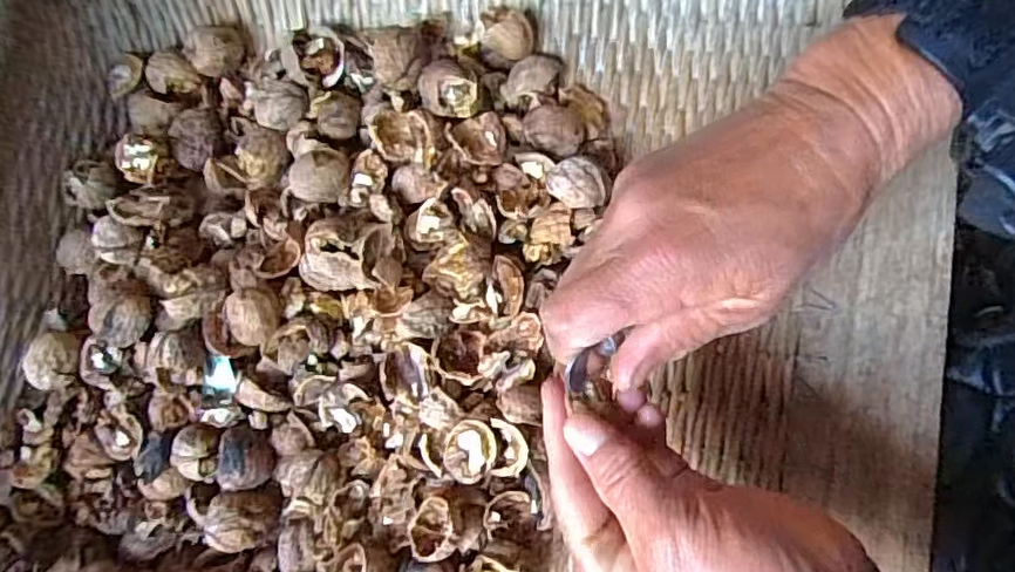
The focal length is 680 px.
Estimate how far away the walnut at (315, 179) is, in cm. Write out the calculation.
Edges: (287, 175), (349, 174)
Real span ≈ 3.6 cm
Apparent span = √((349 − 287)² + (175 − 174)²) = 62 px
Depth = focal length × real span / apparent span = 680 × 3.6 / 62 = 39.5 cm
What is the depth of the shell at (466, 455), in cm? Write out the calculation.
Edges: (470, 419), (470, 484)
Real span ≈ 3.4 cm
Apparent span = 484 − 419 = 65 px
Depth = focal length × real span / apparent span = 680 × 3.4 / 65 = 35.6 cm
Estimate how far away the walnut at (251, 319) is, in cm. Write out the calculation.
Edges: (251, 287), (251, 346)
Real span ≈ 3.2 cm
Apparent span = 346 − 287 = 59 px
Depth = focal length × real span / apparent span = 680 × 3.2 / 59 = 36.9 cm
